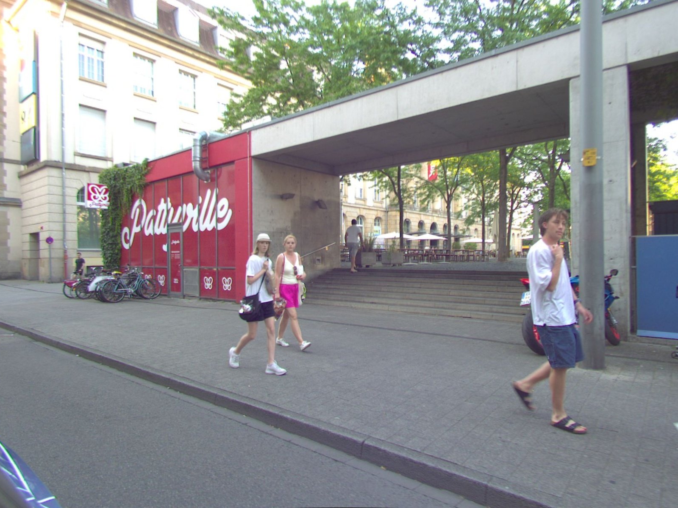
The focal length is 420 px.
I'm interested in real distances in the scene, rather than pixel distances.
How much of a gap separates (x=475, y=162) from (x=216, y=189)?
2249 cm

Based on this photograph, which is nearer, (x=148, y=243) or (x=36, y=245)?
(x=148, y=243)

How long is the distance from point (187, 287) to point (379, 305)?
7.49 m

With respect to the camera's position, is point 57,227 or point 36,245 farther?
point 36,245

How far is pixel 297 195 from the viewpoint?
44.9ft

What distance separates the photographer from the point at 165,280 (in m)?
15.6

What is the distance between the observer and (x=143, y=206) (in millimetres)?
16716

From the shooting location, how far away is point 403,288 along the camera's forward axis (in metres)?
11.5

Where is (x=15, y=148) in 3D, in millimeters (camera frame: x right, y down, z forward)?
(-22281, -7094, 29544)

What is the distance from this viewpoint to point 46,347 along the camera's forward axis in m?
7.82

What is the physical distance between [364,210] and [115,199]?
34.7 meters

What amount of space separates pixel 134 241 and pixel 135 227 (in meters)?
0.56

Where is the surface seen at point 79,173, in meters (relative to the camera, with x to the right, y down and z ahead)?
(-16.61, -5.01, 27.41)

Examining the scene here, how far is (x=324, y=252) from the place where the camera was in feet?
47.9

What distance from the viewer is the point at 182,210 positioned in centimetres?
1478

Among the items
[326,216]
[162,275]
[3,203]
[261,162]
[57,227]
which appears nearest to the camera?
[261,162]

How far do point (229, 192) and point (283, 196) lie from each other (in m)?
1.70

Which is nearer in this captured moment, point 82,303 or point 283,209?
point 283,209

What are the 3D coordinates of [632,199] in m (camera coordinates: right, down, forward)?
(4.49, -0.81, 6.37)

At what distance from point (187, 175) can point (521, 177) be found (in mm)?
27754

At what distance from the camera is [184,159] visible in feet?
47.8

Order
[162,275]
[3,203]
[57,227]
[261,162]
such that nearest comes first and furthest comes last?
[261,162], [162,275], [57,227], [3,203]

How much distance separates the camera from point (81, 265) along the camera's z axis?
2227cm
